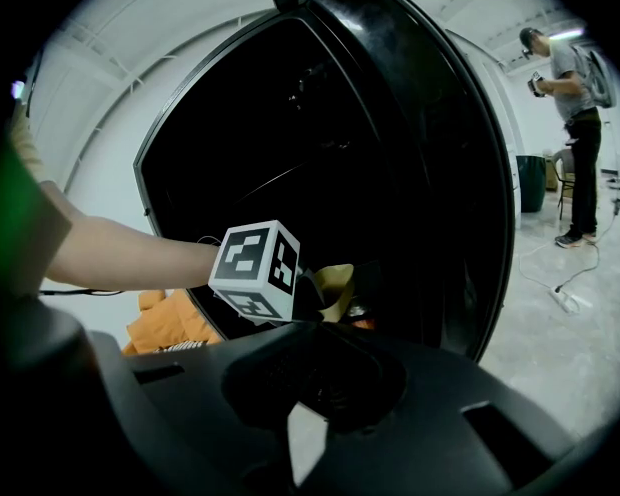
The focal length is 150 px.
**Is the separation between the spot at (x=235, y=298) and the camera under 4 inches? (yes/no)**
No.

**the spot at (x=184, y=310) vs the spot at (x=238, y=304), which is further away**
spot at (x=184, y=310)

**Guess how far the spot at (x=253, y=237) is from the lens. (in inches) Leave out the unit.**
5.0

**depth of the spot at (x=252, y=238)
(in inches) Leave out the unit.**
5.0

**How far away does the spot at (x=229, y=295) sit from the point where this was shot? (in inches) Leave out the unit.**
4.7

**How far does the spot at (x=251, y=248) lie from the point of view of this shot? (in inches) Leave out the unit.**
4.9

